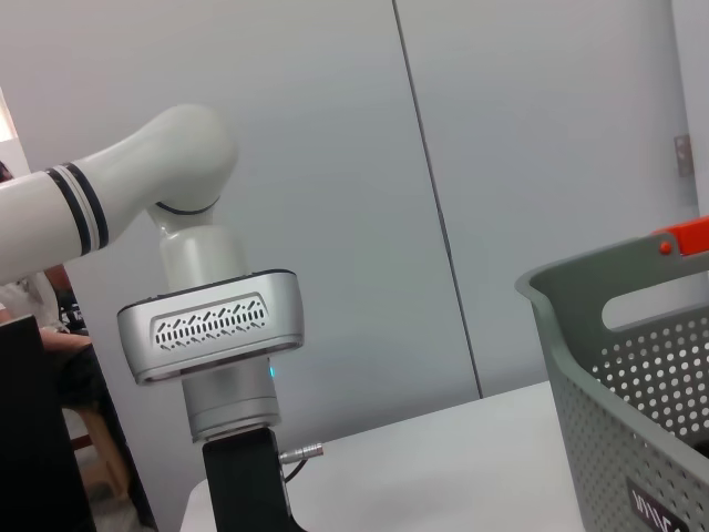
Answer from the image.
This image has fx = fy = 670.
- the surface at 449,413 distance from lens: 71.3 cm.
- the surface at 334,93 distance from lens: 68.3 cm.
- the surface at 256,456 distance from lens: 41.5 cm.
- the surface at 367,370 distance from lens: 74.9 cm.
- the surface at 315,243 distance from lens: 71.3 cm.
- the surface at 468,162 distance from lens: 71.1 cm.
